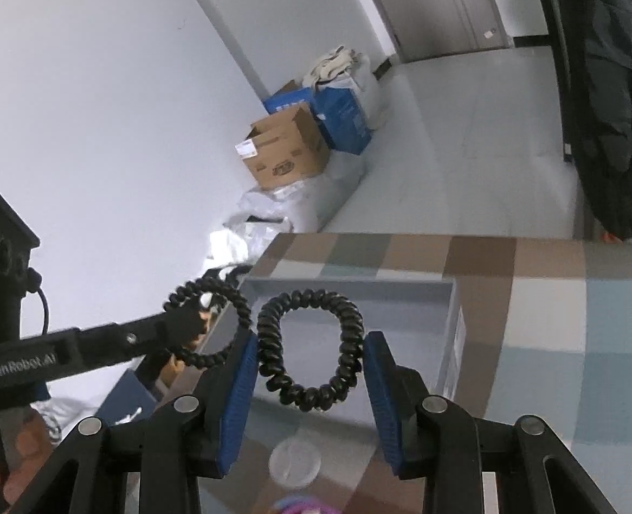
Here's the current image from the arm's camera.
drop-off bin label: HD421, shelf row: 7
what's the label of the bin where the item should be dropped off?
the drop-off bin label is HD421.

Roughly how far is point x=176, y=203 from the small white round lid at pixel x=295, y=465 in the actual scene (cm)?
101.7cm

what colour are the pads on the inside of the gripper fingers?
they're blue.

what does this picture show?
a black gripper with blue pads is holding a black coiled ring over a grey tray on a checked tablecloth, with boxes and bags piled by the wall behind.

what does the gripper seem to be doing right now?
it seems to be moving a coiled ring into or out of the tray on the table.

